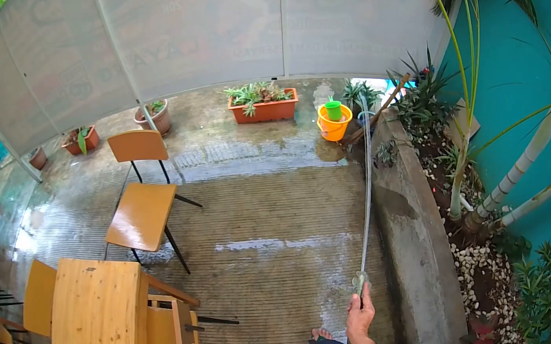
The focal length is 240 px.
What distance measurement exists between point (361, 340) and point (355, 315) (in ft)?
0.274

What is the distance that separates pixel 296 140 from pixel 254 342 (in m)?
1.687

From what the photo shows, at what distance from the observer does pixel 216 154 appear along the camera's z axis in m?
2.179

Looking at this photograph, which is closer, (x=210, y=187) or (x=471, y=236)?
(x=471, y=236)

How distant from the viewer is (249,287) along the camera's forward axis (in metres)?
1.402

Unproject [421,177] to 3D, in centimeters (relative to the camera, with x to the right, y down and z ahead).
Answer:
(78.5, 1.0, 113.5)

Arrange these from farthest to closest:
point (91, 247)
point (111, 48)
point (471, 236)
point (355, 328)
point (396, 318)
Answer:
point (91, 247)
point (111, 48)
point (396, 318)
point (471, 236)
point (355, 328)

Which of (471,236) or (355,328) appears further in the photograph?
(471,236)

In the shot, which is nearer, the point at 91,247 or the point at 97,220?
the point at 91,247

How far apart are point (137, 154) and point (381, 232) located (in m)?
1.639

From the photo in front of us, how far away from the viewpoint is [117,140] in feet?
3.921

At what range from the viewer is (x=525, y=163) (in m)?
0.551

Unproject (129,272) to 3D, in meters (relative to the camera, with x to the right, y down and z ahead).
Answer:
(-0.583, 0.368, 0.757)

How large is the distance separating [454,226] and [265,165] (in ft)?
4.945

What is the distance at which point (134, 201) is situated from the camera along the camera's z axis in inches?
53.28

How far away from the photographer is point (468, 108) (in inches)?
25.75

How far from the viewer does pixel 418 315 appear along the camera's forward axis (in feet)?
3.078

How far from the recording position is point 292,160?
2.057 metres

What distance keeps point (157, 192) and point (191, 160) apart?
33.81 inches

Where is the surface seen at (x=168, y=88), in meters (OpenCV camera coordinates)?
(-0.899, -0.719, 1.807)

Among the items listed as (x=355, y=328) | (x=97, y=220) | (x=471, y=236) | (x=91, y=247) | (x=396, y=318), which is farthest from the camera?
(x=97, y=220)

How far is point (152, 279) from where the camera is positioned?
2.821ft

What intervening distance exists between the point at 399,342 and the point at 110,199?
2686 mm
